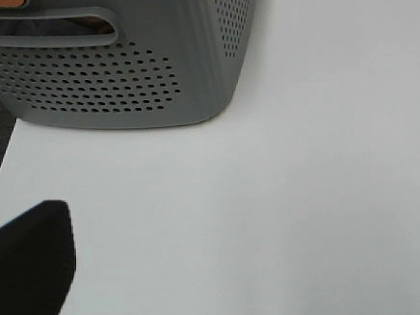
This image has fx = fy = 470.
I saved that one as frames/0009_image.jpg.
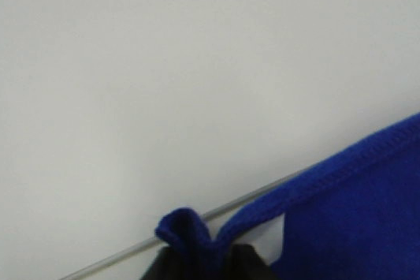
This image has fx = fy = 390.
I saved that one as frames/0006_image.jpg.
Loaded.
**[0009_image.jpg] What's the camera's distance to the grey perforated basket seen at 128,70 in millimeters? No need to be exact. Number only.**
395

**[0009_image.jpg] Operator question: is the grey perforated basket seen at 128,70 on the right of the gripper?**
no

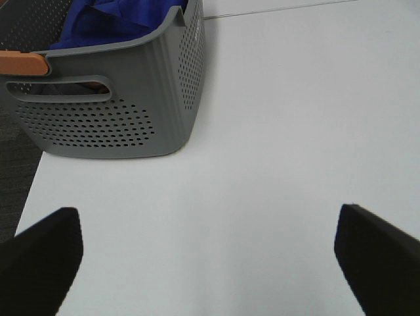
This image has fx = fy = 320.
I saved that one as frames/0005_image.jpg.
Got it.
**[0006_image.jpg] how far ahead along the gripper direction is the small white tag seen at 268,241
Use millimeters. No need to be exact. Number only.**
27

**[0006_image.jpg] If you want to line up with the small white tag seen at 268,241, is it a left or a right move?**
right

